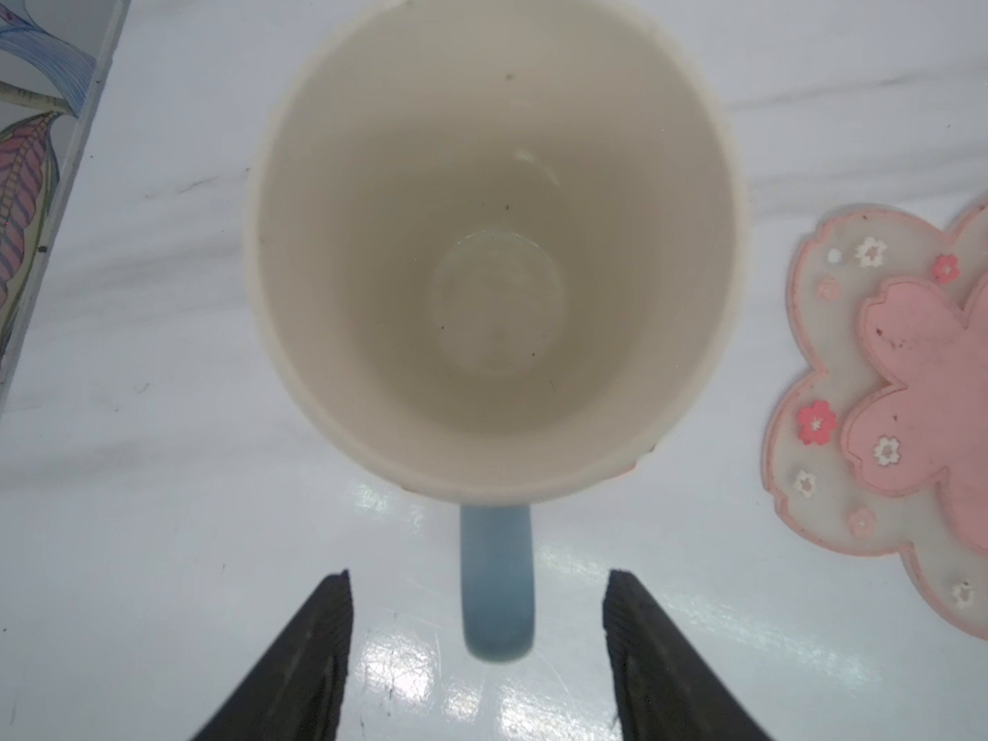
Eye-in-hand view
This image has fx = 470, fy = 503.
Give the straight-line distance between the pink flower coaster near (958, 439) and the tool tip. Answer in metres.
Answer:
0.191
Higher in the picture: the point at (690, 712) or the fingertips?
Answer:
the fingertips
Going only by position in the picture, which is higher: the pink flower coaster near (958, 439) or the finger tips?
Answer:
the pink flower coaster near (958, 439)
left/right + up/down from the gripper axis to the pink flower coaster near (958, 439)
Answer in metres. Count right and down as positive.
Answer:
[0.175, 0.020]
